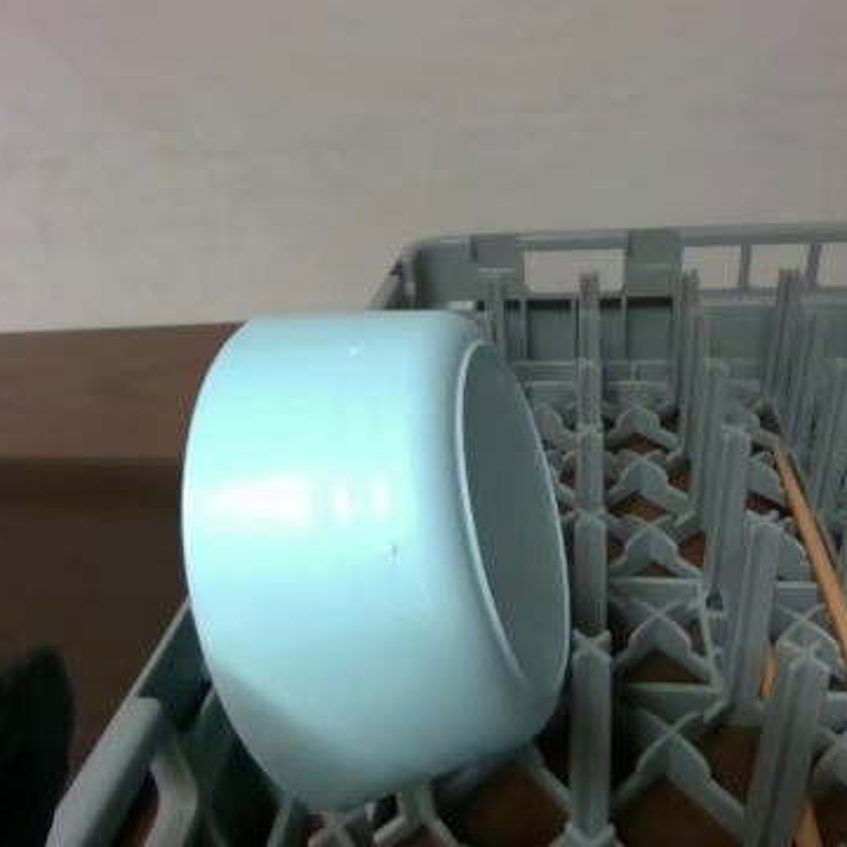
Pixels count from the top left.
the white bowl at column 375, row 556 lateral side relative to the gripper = left
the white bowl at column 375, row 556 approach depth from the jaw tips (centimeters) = 4.0
